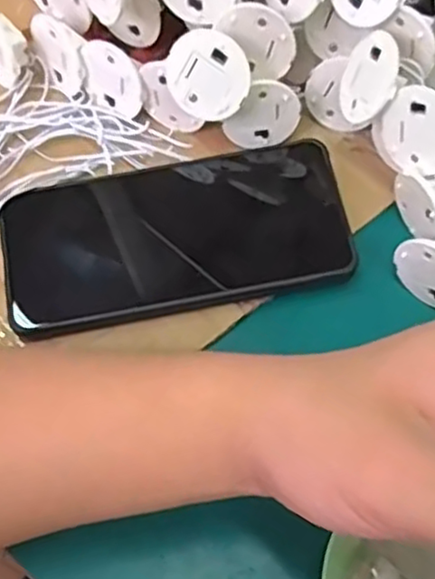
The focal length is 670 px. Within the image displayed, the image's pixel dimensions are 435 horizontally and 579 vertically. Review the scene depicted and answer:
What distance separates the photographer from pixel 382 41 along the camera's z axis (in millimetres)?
316

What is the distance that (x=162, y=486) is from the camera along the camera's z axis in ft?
0.67

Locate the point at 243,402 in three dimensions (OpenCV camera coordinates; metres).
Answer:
(0.008, 0.033, 0.191)

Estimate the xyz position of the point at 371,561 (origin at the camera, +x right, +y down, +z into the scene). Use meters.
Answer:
(0.063, 0.112, 0.260)

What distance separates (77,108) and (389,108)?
0.536 ft

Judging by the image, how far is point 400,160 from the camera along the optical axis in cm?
32.3

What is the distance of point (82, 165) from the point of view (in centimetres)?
35.7

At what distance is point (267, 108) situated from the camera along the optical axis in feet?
1.14

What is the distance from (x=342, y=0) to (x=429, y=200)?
0.327 feet

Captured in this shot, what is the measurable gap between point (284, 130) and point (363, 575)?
8.71 inches

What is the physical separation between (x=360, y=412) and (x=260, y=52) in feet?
0.73

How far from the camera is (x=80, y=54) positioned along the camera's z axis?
36.2 cm

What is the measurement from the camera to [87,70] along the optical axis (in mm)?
366

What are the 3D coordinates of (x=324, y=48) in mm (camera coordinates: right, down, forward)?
(53, -117, 352)

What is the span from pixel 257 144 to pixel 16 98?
133mm

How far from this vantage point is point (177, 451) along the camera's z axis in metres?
0.20

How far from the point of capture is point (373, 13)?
318 millimetres
